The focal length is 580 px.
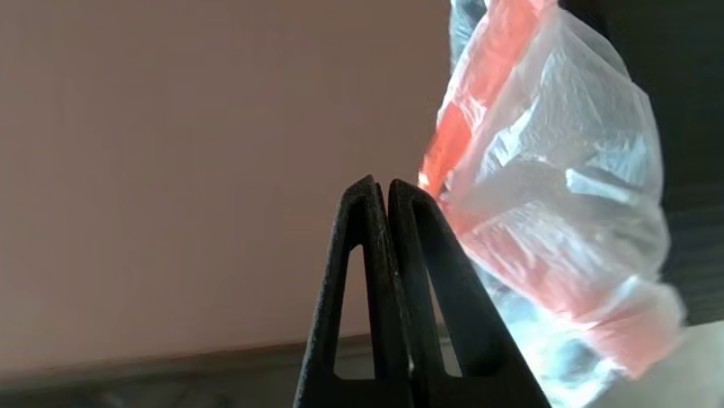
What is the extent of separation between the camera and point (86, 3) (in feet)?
2.324

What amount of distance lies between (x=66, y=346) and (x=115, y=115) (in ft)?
1.140

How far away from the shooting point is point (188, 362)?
2.782ft

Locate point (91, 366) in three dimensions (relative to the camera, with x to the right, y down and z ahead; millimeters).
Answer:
(-400, 239, 830)

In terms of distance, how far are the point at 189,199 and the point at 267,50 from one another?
0.742 feet

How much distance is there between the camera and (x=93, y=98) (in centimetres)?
73.7

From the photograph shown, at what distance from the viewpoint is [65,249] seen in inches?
30.72

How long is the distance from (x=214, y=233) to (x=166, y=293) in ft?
0.378

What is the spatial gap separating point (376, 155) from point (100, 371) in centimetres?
51.8

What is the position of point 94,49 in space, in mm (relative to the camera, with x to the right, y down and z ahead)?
(-339, -195, 723)

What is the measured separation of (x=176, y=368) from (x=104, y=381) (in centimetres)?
10.8

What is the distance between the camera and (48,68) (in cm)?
72.2

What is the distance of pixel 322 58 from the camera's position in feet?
2.477

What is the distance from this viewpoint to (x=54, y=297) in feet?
2.614

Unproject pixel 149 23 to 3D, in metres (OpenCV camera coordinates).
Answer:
(-0.268, -0.226, 0.722)

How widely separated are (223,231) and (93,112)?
22.8 cm

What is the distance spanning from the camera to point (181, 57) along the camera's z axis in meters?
0.736

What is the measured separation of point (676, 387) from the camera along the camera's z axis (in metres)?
0.621
